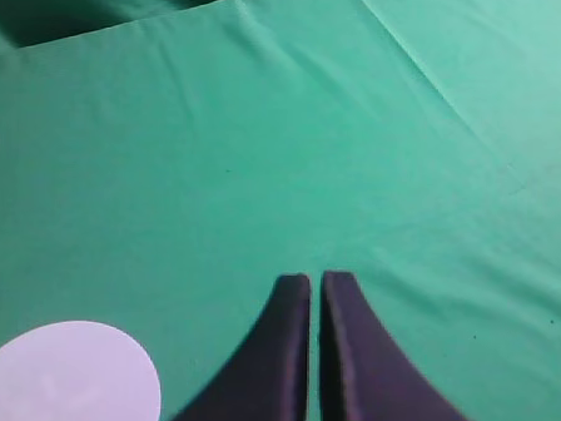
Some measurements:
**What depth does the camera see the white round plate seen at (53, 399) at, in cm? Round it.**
Roughly 40 centimetres

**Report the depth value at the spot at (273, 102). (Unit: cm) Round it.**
Roughly 57 centimetres

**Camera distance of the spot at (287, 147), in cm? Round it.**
Roughly 53 centimetres

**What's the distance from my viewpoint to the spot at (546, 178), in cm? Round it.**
Roughly 49 centimetres

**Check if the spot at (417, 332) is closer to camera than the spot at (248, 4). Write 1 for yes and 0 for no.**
1

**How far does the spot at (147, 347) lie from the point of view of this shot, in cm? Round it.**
Roughly 42 centimetres

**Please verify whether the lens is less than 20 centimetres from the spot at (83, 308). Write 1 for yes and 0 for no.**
0

